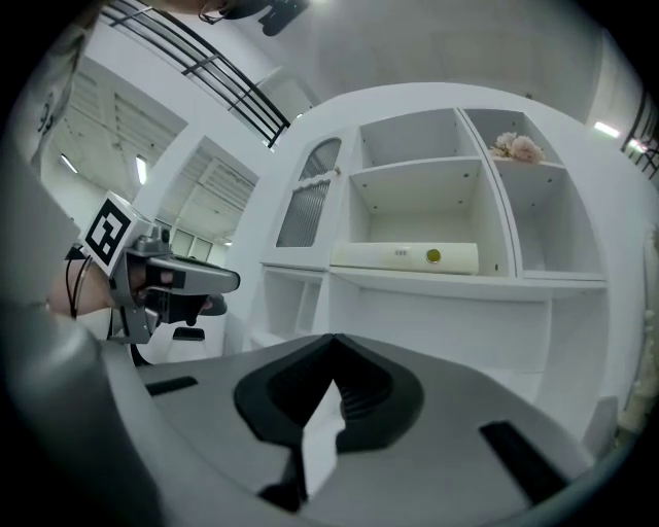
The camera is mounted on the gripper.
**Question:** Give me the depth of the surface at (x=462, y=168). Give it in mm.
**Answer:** ~302 mm

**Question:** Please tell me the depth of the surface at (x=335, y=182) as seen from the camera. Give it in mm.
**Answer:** ~461 mm

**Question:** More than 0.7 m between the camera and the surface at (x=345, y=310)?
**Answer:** No

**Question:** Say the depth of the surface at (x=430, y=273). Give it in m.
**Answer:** ~0.264 m

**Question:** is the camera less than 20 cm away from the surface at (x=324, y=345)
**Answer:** Yes

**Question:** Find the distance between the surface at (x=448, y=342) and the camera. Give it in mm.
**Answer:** ~368 mm

